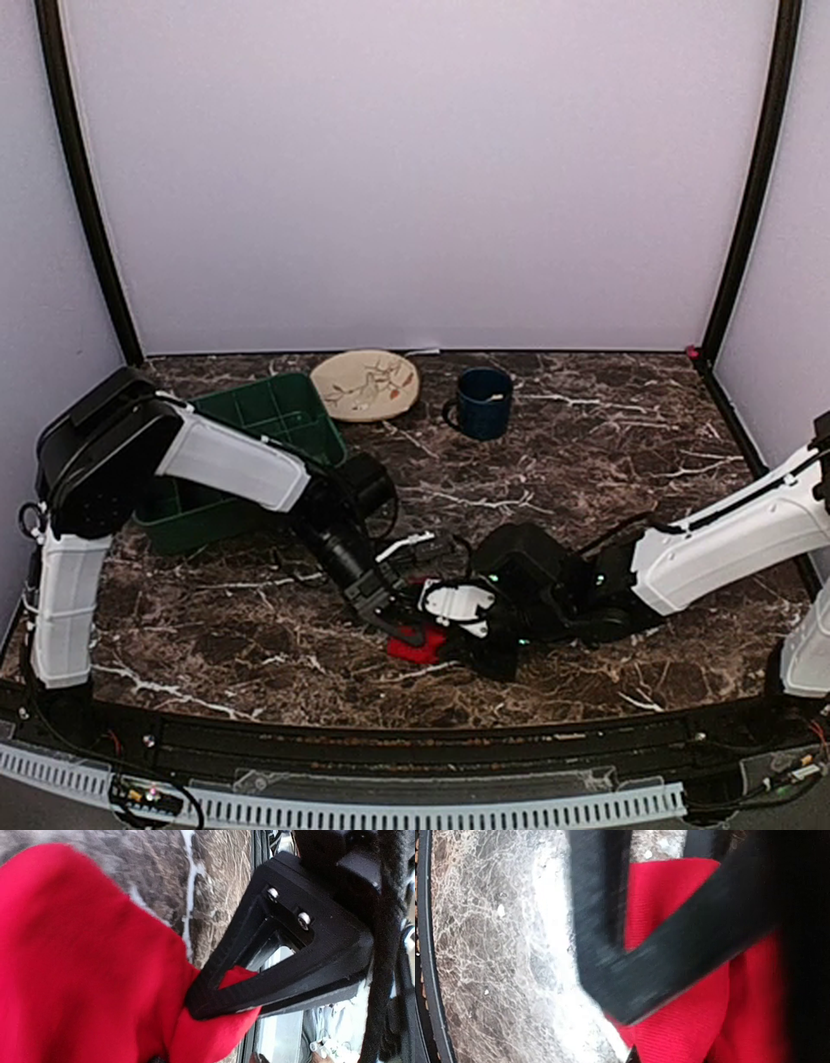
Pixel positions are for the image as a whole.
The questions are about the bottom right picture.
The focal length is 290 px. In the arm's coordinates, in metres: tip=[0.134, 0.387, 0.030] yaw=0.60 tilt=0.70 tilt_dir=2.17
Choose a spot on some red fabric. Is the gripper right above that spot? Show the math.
Red fabric: at (766, 1031)
Going straight down, the gripper lands at: (666, 1058)
Gap right in the picture ~ 0.034 m
Gap up in the picture ~ 0.005 m
Picture right, in the arm's axes = (cos(yaw), sin(yaw)) = (cos(0.60), sin(0.60)) = (0.825, 0.565)
Picture up, in the arm's axes = (-sin(yaw), cos(yaw)) = (-0.565, 0.825)
Move = gap right * picture right + gap up * picture up = 0.034 * (0.825, 0.565) + 0.005 * (-0.565, 0.825) = (0.025, 0.023) m
New position = tip + move = (0.134, 0.387) + (0.025, 0.023) = (0.159, 0.410) m
Length of the move = sqrt(0.025**2 + 0.023**2) = 0.034 m
Lined up (within 0.02 m)? 0.034 >= 0.02, so no
